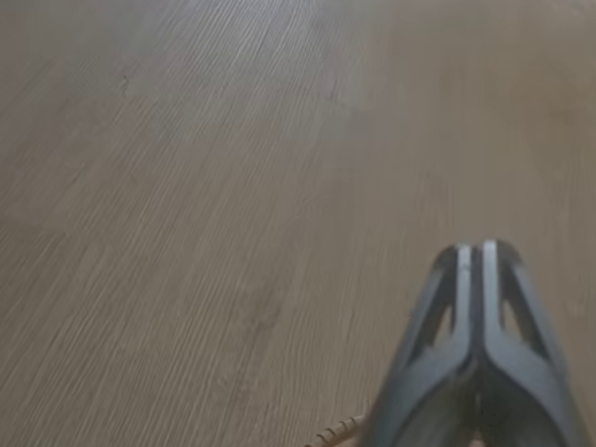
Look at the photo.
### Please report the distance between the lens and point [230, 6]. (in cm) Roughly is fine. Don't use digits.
Ninety-three centimetres

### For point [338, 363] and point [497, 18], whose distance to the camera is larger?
Point [497, 18]

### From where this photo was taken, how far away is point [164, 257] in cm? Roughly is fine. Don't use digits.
Sixty-six centimetres

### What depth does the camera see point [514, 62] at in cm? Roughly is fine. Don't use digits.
One hundred four centimetres

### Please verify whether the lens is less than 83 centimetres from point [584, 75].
No

